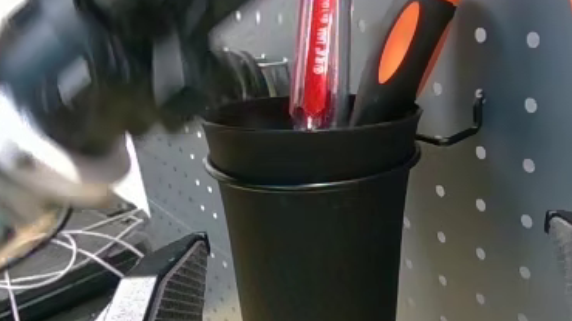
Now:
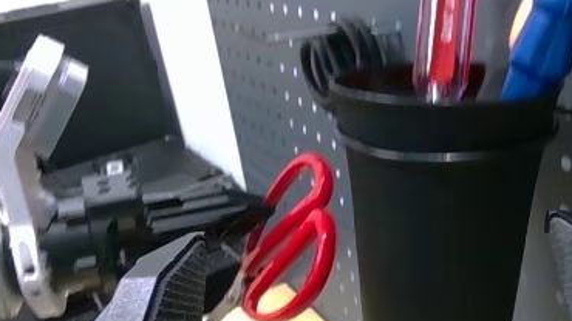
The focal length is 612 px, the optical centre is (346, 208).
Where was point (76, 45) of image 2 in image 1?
out of view
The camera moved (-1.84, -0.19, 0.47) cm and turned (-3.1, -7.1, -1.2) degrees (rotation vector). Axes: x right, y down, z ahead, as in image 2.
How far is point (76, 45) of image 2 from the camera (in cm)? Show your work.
Same point in image 1: out of view, so can't triangulate
Estimated depth ≈ 130.2 cm
